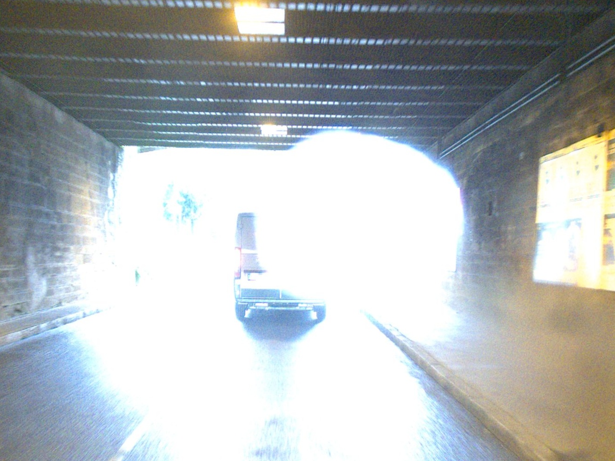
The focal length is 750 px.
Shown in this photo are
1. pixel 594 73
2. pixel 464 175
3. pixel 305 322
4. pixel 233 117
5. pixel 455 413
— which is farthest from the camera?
pixel 233 117

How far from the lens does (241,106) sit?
17.0 metres

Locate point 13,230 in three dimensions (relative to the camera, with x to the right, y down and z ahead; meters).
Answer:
(-5.17, -0.01, 13.13)

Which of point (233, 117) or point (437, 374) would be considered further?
point (233, 117)

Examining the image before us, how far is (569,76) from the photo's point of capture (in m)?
10.4

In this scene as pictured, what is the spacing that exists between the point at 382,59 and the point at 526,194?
3.18 m

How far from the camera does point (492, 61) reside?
12596 mm

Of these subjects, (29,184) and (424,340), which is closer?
(424,340)

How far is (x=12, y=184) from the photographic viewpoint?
43.3 ft

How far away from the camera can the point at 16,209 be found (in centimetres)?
1332

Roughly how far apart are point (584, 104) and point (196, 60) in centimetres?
613

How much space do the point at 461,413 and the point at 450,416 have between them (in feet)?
0.41

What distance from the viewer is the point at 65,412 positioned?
22.6 feet

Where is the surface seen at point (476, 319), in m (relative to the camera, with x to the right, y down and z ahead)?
(3.30, 1.65, 14.62)

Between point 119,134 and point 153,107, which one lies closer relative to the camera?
point 153,107

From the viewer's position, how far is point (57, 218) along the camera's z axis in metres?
15.8

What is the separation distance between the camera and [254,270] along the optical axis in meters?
15.2

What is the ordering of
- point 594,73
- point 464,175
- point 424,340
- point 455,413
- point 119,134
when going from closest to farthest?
point 455,413, point 594,73, point 424,340, point 464,175, point 119,134

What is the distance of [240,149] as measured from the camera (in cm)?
2287

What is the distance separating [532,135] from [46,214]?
9.44 m

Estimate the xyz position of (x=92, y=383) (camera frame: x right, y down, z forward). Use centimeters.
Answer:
(-243, 165, 843)

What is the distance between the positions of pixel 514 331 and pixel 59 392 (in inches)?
299

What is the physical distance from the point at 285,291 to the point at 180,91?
176 inches
